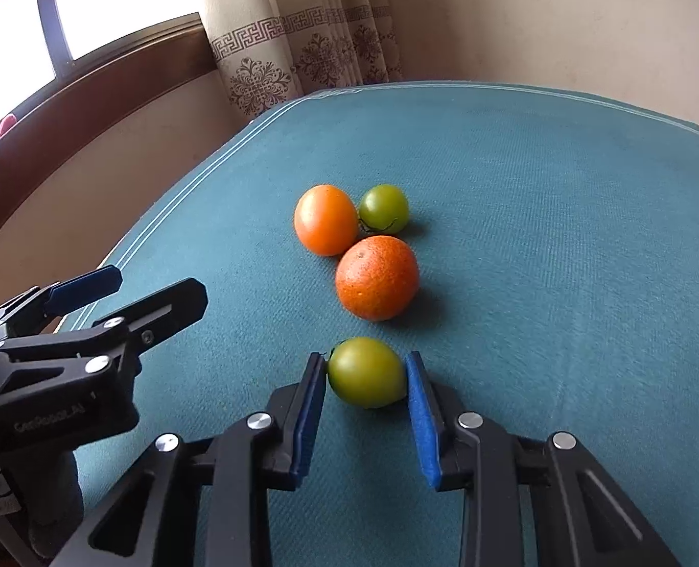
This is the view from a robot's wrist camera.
Give the depth of the spot at pixel (609, 391) relative to the camera.

It's about 9.6 cm away.

depth of the spot at pixel (328, 370)

Looks like 11.7 cm.

The spot at pixel (201, 93) is less than 76 cm from camera, true?

yes

What's the z-distance of the spot at pixel (585, 60) from the camera?

I'd estimate 74.2 cm.

Let me know the depth of the spot at pixel (580, 137).

I'd estimate 22.0 cm.

Is it the spot at pixel (160, 426) or the spot at pixel (569, 131) that's farther from the camera?

My answer is the spot at pixel (569, 131).

Estimate the true distance between the spot at pixel (609, 391) and the spot at pixel (201, 93).

Around 74.4 cm, point to point.

